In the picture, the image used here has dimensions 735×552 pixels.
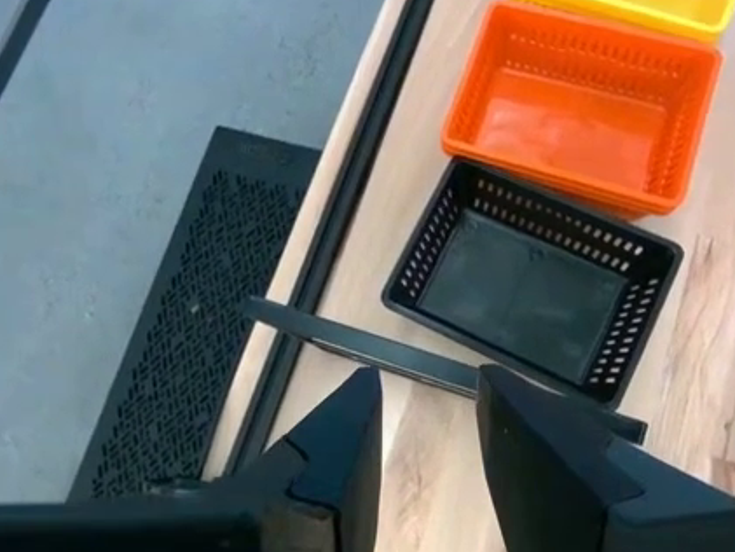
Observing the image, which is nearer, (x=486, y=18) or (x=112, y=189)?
(x=486, y=18)

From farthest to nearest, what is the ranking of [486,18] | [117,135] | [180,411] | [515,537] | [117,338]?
[117,135] > [117,338] > [180,411] > [486,18] > [515,537]

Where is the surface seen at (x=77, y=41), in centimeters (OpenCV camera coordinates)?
(-85.5, -69.3, 169.1)

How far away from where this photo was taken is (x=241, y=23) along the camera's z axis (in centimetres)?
162.0

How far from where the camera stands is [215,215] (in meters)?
0.818

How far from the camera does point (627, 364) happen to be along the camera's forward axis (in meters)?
0.330

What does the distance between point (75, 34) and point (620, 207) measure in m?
1.816

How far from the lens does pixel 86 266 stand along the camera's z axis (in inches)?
58.38

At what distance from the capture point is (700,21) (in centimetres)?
37.5

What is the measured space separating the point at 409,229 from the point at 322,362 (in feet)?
0.424

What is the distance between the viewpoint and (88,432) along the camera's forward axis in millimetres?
1361

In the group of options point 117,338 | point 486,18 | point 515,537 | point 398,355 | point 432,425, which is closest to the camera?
point 515,537

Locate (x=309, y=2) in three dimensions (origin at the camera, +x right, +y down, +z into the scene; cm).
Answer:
(-16.1, -76.6, 160.6)

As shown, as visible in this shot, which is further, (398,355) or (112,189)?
(112,189)

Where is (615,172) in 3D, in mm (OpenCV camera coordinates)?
(181, -76, 411)

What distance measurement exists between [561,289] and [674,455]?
0.151 metres

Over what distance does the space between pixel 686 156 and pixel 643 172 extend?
0.191 feet

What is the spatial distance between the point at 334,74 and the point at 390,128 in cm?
114.7

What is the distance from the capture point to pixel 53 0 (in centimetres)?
174.6

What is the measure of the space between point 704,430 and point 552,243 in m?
0.180

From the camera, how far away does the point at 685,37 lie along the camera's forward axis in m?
0.368

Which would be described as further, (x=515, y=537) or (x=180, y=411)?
(x=180, y=411)

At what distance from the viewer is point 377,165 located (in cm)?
45.5
